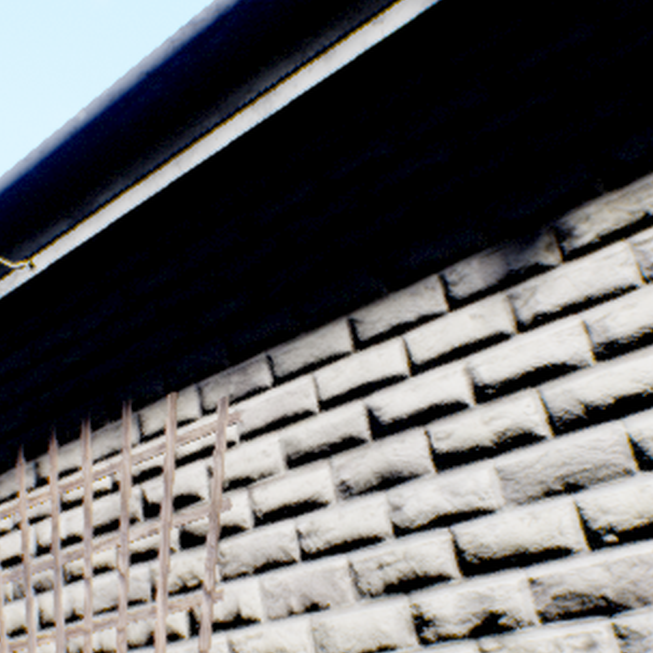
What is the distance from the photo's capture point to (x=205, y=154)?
2.04 metres

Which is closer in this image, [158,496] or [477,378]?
[477,378]

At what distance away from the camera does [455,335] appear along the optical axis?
1.62 m

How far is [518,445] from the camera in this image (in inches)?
57.6

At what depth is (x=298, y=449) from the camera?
1.74m

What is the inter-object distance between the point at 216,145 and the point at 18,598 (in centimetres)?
158

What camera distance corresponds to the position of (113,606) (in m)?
1.90

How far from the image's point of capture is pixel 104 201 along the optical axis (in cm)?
208

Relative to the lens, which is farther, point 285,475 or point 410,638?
point 285,475

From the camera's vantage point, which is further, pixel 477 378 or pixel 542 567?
pixel 477 378

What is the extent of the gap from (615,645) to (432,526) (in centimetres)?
41

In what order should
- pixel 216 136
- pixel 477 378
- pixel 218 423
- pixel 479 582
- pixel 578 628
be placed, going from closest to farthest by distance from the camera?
pixel 578 628
pixel 479 582
pixel 477 378
pixel 218 423
pixel 216 136

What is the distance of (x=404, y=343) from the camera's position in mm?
1681

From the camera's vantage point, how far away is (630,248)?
1.48 metres

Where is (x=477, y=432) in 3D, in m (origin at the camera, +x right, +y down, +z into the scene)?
(0.32, 0.24, 1.52)

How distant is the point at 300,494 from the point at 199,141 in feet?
3.39

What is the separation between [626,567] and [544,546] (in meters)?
0.15

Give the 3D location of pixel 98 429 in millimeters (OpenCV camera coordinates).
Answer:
(-749, 342, 2165)

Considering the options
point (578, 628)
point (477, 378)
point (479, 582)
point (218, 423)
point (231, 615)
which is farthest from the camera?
point (218, 423)

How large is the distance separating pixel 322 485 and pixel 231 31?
111cm

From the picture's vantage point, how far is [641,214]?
1.49 m

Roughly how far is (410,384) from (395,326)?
157 mm

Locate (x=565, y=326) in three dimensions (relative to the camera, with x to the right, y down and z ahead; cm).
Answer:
(49, 1, 150)
